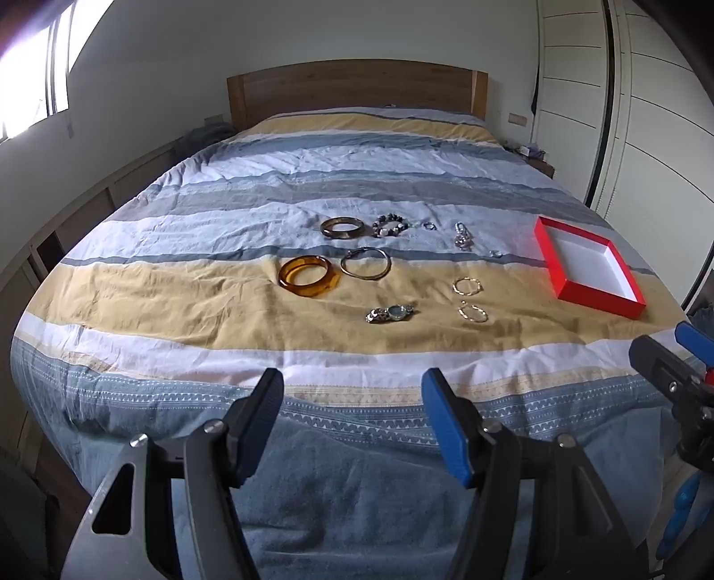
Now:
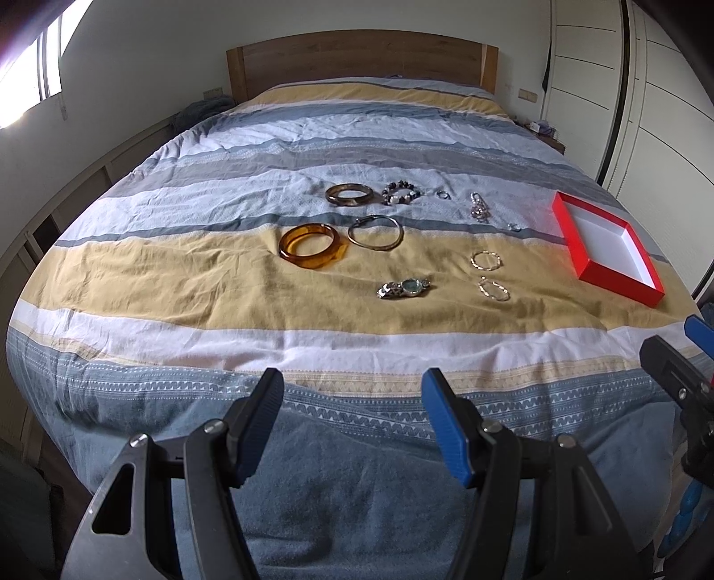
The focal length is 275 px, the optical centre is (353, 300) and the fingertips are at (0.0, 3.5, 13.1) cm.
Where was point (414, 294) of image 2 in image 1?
[398, 318]
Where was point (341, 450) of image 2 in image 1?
[332, 453]
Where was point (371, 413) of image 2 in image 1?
[359, 421]
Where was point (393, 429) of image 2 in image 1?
[378, 435]
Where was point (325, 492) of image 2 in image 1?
[318, 487]
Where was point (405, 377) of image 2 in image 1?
[390, 390]
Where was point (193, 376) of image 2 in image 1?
[203, 389]
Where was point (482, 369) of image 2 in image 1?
[459, 382]
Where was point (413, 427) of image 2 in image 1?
[396, 433]
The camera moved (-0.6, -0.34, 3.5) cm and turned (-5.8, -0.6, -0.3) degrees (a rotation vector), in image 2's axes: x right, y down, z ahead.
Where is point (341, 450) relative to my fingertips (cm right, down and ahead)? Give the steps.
In image 1: (332, 453)
Lens distortion: noticeable, but triangulation still works here
Corrected for the turn = (332, 453) rotated by (5.8, 0.6, 0.3) degrees = (335, 418)
Parallax in y = 418 − 450 = -32 px
Pixels from centre = 418 − 300 = 118 px
Depth = (focal length × move down − pixels from centre × move ahead) ÷ parallax = (275 × (-0.34) − 118 × 3.5) ÷ (-32) = (-93.5 − 413) ÷ (-32) = -506.5 ÷ (-32) = 15.8 cm
Right of the camera ≈ -0.8 cm
Down from the camera ≈ 9.7 cm
From the fingertips = (right, down, depth) − fingertips = (-0.8, 9.7, 15.8) − (0.0, 3.5, 13.1) = (-0.8, 6.2, 2.7) cm
If I closed now, would that point be between the fingertips? no
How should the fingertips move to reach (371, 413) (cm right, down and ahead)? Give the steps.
In image 1: (359, 421)
Lens distortion: too large to triangulate
Depth by eye ≈ 18.8 cm
Right of the camera ≈ 1.3 cm
Down from the camera ≈ 8.3 cm
From the fingertips = (right, down, depth) − fingertips = (1.3, 8.3, 18.8) − (0.0, 3.5, 13.1) = (1.3, 4.8, 5.7) cm
If I closed now, would that point be between the fingertips? no
